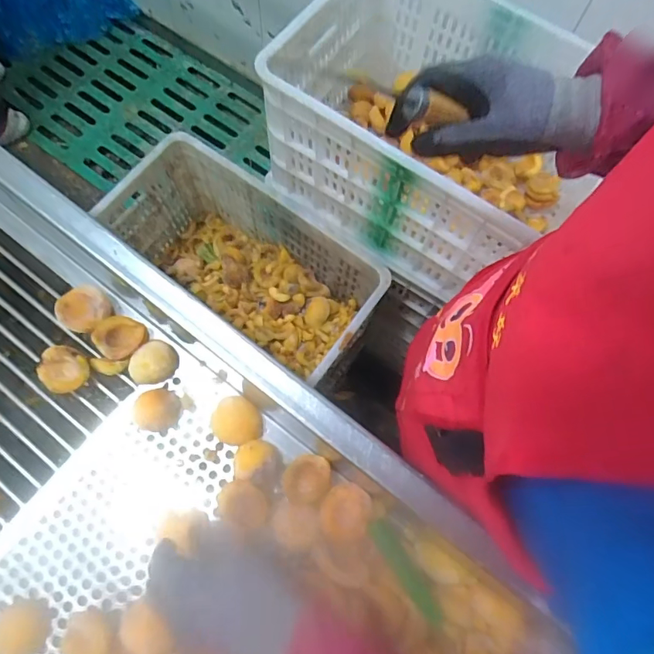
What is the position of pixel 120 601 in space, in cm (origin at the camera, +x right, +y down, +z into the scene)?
(-21.4, 28.4, 51.3)

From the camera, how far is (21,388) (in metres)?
0.588

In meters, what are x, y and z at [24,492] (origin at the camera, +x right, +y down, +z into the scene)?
(-0.336, 0.184, 0.550)

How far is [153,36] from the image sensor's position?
2117mm

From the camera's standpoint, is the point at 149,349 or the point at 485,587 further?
the point at 149,349

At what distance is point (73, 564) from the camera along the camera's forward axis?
0.524 metres

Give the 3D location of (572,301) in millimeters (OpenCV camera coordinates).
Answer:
(123, -13, 248)

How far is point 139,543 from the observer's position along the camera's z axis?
1.744 ft

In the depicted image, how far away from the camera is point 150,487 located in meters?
0.553

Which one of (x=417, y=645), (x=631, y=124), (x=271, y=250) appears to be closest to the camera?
(x=631, y=124)

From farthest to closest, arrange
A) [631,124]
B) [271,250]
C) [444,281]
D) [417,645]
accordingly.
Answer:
[271,250], [444,281], [417,645], [631,124]

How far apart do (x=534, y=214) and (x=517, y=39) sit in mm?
309

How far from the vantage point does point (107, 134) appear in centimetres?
185.7

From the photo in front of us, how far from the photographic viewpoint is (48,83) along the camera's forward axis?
1954 millimetres

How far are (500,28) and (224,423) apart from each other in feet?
2.612

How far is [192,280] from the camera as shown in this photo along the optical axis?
47.31 inches

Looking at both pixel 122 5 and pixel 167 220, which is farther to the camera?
pixel 122 5

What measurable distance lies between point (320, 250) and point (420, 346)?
0.360 meters

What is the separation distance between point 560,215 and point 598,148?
643 millimetres

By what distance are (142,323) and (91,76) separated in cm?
187.6

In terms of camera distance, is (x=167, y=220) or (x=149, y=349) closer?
(x=149, y=349)

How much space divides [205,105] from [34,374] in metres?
1.648

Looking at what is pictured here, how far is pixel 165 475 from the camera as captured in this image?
560 millimetres
